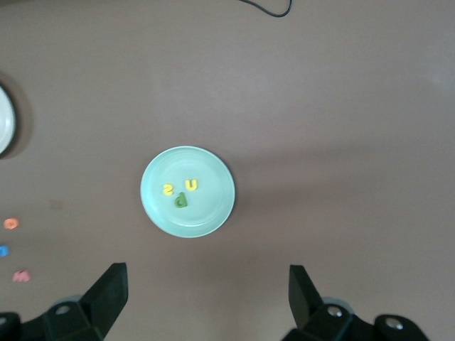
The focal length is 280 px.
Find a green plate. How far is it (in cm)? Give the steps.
Location: (206, 213)
Edge pixels: (140, 191), (235, 191)
Apparent span = 235 - 140 = 95 px
Actual span ≈ 20.3 cm
Distance = focal length * actual span / apparent span = 280 * 20.3 / 95 = 59.8 cm
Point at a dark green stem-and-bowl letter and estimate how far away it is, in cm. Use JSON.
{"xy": [182, 201], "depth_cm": 59.9}
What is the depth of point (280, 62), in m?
0.541
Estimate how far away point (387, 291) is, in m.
0.608
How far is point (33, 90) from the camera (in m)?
0.585
